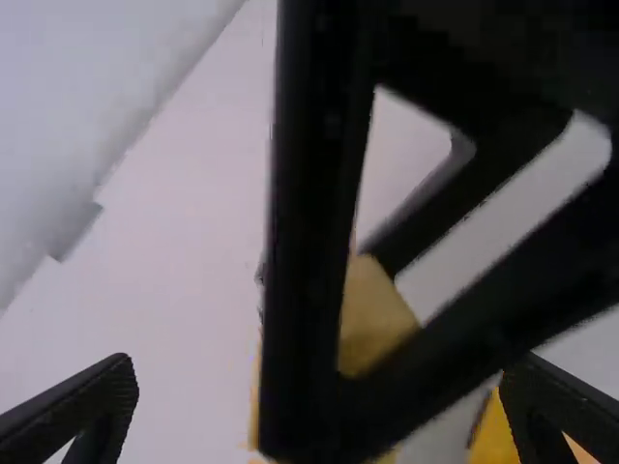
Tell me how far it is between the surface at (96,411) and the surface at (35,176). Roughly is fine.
roughly 0.38 m
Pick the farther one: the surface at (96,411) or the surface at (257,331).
the surface at (257,331)
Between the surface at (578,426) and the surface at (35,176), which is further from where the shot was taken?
the surface at (35,176)
